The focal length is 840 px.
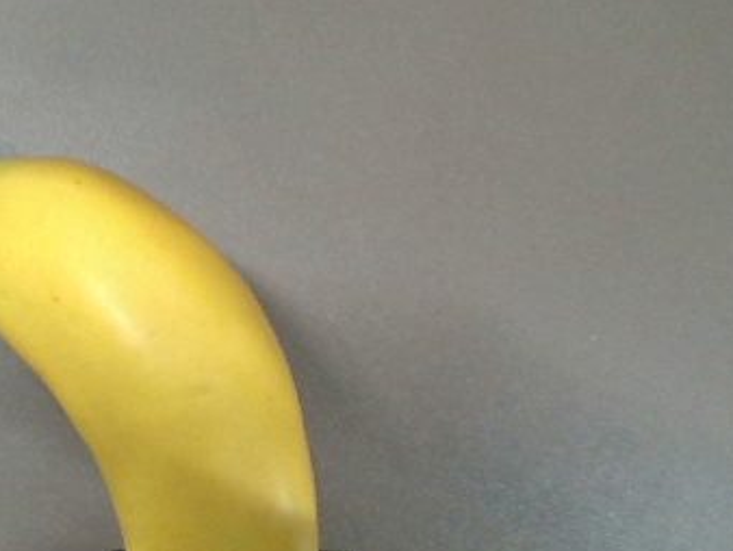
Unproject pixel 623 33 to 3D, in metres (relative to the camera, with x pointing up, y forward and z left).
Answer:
(0.063, 0.230, -0.066)

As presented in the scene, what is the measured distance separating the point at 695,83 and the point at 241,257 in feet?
0.424

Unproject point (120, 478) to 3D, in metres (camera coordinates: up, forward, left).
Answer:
(-0.032, 0.130, 0.039)

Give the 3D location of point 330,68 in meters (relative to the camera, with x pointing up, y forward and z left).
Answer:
(0.051, 0.211, 0.009)

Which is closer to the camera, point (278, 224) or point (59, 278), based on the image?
point (59, 278)

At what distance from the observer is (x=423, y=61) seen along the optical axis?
0.217 metres

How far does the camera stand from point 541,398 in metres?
0.221

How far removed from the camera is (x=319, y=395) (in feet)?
0.681

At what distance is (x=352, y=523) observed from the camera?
8.20 inches

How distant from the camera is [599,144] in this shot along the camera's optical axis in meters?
0.227

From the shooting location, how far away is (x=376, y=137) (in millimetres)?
213

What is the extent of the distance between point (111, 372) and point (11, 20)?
111 mm

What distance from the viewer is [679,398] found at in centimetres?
23.0

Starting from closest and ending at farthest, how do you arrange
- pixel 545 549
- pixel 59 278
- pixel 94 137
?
1. pixel 59 278
2. pixel 94 137
3. pixel 545 549

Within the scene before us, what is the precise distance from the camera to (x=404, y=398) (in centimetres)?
21.3

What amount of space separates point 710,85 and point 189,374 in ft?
0.569

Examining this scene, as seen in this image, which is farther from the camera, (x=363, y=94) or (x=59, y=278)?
(x=363, y=94)

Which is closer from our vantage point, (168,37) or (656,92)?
(168,37)

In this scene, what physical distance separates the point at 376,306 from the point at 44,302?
0.329 ft

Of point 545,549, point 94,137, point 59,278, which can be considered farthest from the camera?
point 545,549

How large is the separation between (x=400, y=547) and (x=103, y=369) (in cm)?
11.2

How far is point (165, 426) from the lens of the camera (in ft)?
0.411

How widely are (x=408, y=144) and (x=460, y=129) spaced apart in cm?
1.4
